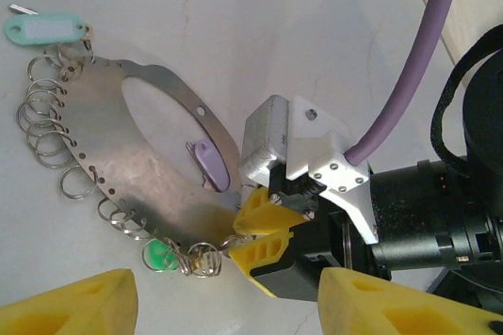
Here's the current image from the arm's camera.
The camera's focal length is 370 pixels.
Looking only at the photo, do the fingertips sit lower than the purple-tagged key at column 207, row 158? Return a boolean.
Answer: true
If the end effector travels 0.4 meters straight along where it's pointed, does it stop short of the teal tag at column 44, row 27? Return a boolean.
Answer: false
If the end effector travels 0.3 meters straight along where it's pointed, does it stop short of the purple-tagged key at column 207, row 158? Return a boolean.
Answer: false
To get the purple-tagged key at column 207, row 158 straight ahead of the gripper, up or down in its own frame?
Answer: down
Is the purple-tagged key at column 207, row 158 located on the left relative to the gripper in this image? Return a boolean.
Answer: true
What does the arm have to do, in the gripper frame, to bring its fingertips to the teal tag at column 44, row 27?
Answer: 123 millimeters left / 38 millimeters up / 190 millimeters forward
